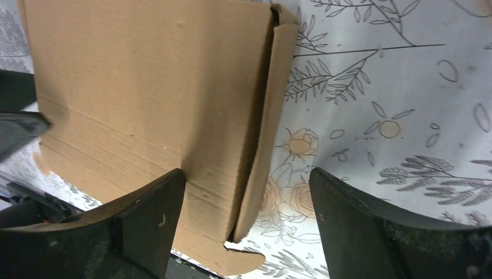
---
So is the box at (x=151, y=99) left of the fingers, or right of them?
left
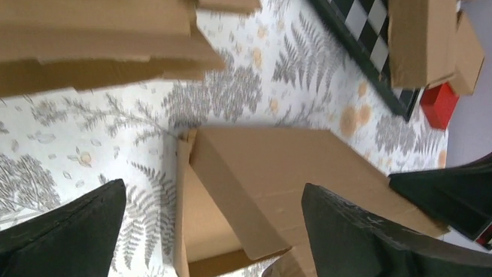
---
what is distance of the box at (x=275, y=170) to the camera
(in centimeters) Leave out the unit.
27.2
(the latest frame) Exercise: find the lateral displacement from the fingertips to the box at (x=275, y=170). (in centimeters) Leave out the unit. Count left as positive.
-5.0
